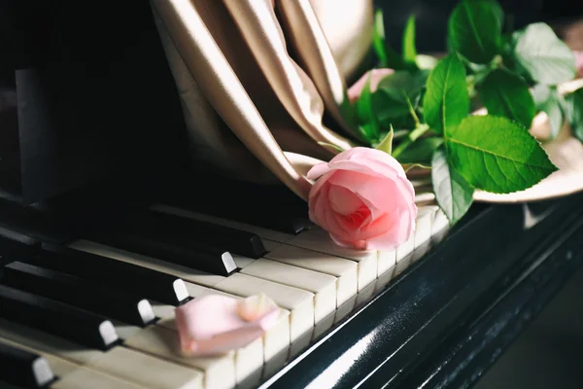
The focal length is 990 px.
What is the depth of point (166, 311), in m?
0.485
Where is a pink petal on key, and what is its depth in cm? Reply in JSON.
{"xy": [222, 323], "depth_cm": 45.8}
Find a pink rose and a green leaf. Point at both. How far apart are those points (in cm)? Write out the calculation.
Pink rose: pixel (363, 199), depth ≈ 52.4 cm
Green leaf: pixel (497, 155), depth ≈ 57.2 cm
Difference in the image plane ≈ 8.4 cm
Depth difference = 57.2 - 52.4 = 4.8 cm
Distance = √(difference in the image plane² + depth difference²) = √(8.4² + 4.8²) = 9.7 cm
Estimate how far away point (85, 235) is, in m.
0.568
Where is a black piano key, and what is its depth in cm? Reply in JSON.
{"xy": [240, 202], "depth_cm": 60.9}
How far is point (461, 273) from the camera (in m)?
0.594
